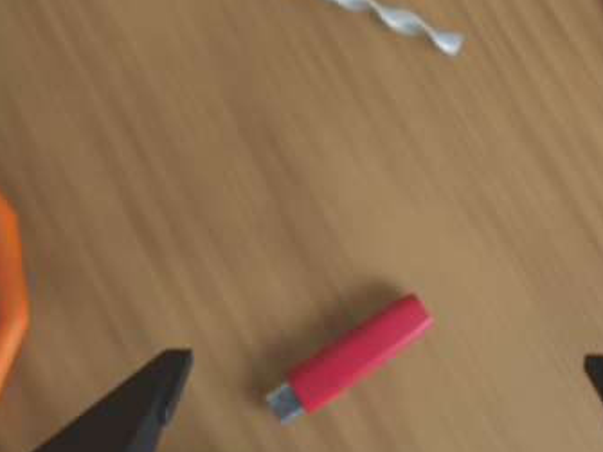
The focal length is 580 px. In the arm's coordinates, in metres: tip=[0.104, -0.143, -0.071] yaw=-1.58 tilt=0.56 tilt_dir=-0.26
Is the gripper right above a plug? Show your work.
Plug: at (348, 359)
Going straight down, the gripper lands at: (371, 348)
Gap right in the picture ≈ -0.006 m
Gap up in the picture ≈ -0.003 m
Picture right, in the arm's axes = (cos(yaw), sin(yaw)) = (cos(-1.58), sin(-1.58)) = (-0.009, -1.000)
Picture up, in the arm's axes = (-sin(yaw), cos(yaw)) = (1.000, -0.009)
Move = gap right × picture right + gap up × picture up = -0.006 × (-0.009, -1.000) + (-0.003) × (1.000, -0.009) = (-0.003, 0.006) m
New position = tip + move = (0.104, -0.143) + (-0.003, 0.006) = (0.101, -0.137) m
Length of the move = √((-0.003)² + 0.006²) = 0.007 m
Lined up (within 0.02 m)? 0.007 < 0.02, so yes
